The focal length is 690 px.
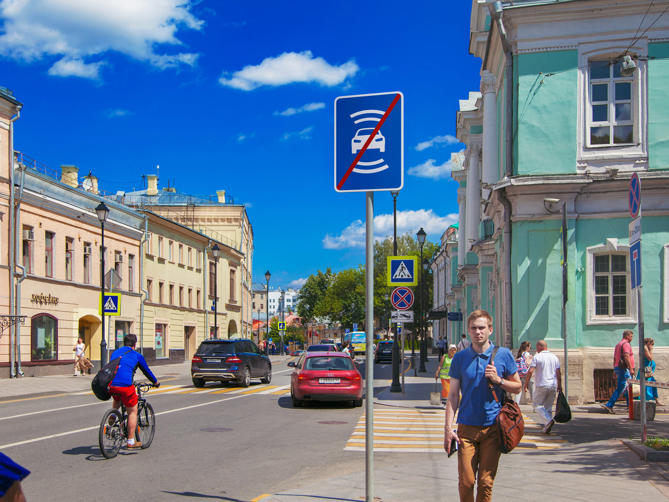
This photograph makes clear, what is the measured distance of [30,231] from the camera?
3073cm

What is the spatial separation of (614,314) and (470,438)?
14454 mm

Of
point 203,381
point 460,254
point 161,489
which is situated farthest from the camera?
point 460,254

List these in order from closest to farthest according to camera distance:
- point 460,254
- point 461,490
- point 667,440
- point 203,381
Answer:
point 461,490 < point 667,440 < point 203,381 < point 460,254

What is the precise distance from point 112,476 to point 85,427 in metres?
4.92

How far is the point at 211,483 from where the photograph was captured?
8133mm

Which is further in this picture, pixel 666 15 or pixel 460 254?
pixel 460 254

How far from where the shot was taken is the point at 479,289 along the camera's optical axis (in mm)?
33164

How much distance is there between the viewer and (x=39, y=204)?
31251mm

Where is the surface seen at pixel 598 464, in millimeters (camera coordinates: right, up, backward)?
(3457, -2788, -9111)

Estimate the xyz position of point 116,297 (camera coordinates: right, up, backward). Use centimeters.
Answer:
(-858, -184, -2694)

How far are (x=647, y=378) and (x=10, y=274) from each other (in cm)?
2448

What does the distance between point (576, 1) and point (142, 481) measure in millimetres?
16430

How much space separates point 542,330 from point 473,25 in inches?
559

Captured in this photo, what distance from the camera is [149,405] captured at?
35.3 ft

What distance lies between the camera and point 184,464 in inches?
370

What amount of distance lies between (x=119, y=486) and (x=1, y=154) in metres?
24.5

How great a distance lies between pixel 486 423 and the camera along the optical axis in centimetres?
567

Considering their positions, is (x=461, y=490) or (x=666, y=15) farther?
(x=666, y=15)

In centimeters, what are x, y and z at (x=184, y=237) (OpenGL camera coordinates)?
(-1119, 101, -5117)

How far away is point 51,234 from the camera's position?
3267 centimetres

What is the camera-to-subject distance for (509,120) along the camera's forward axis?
1940 centimetres

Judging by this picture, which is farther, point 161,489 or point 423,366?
point 423,366
